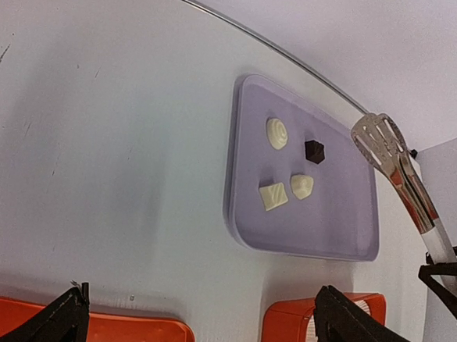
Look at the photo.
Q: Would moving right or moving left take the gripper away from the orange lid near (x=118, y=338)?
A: right
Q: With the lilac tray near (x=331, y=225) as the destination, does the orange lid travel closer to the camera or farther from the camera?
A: farther
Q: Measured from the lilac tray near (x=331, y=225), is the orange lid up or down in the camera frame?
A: down
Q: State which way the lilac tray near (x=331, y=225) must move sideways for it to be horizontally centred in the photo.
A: left
